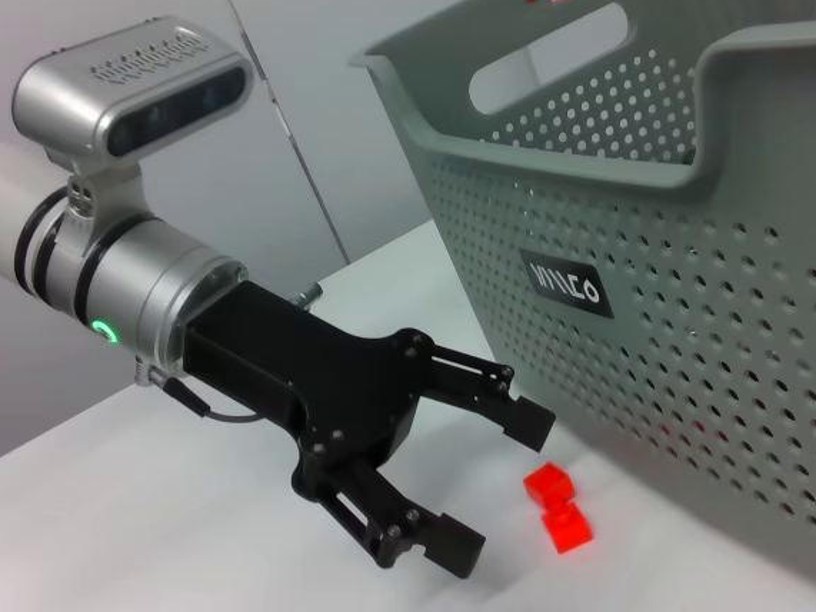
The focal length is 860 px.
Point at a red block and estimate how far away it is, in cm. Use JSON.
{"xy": [549, 486], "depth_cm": 37.6}
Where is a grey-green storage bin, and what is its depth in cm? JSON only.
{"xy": [705, 361], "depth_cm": 27.2}
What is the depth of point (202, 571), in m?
0.44
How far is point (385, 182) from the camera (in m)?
0.83
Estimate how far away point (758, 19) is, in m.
0.50
